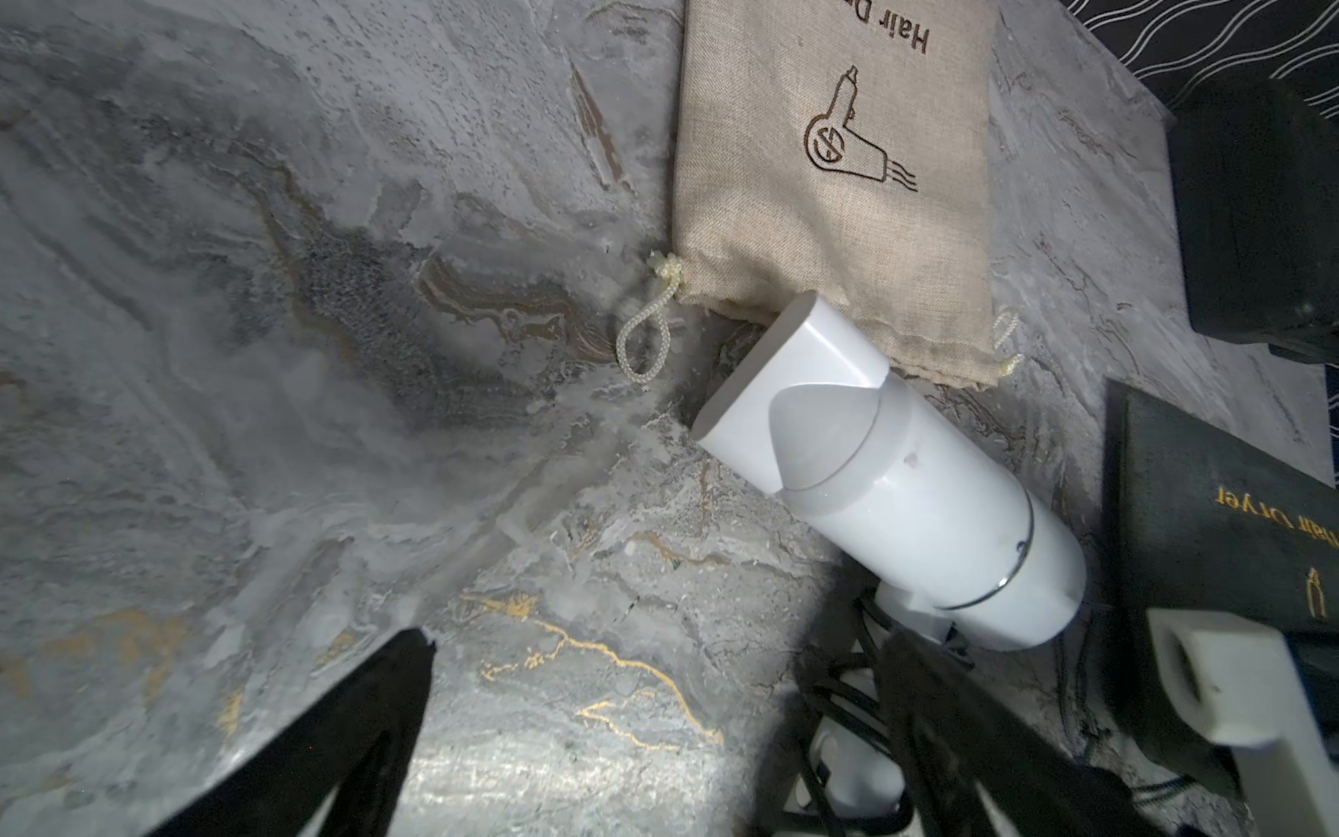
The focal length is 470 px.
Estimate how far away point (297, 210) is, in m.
0.154
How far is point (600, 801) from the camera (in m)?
0.169
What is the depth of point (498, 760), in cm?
15.8
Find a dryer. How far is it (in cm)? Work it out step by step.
Location: (890, 493)
Edges: (745, 357), (1057, 634)
Span in the image = √((1057 - 745)² + (634 - 357)²) = 417 px
Actual span ≈ 15.8 cm
Depth = focal length · actual span / span in the image = 470 · 15.8 / 417 = 17.8 cm
